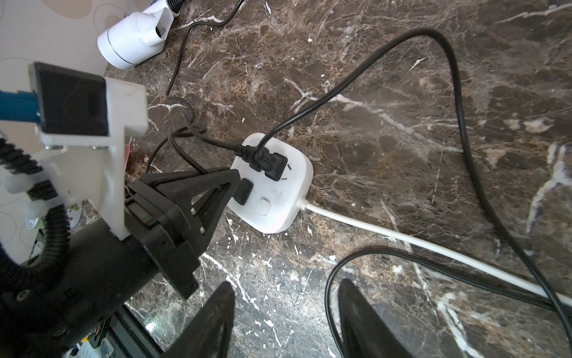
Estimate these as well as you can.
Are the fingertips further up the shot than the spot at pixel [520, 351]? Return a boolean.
True.

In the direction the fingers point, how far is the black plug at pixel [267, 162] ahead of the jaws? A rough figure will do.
Only counting the approach direction, the black plug at pixel [267, 162] is forward of the fingertip plane by 13cm.

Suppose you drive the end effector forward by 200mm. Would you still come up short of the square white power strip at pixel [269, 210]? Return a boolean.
False

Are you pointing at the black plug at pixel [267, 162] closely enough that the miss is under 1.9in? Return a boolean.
True

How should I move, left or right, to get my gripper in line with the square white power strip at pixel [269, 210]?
In the photo, the square white power strip at pixel [269, 210] is found to the left of the gripper.

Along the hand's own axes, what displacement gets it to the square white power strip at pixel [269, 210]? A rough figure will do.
The fingertips will meet the square white power strip at pixel [269, 210] after a gripper-frame move of 2cm to the left, 4cm down and 12cm forward.

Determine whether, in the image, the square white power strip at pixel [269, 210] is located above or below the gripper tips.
In the image, the square white power strip at pixel [269, 210] is above the gripper tips.

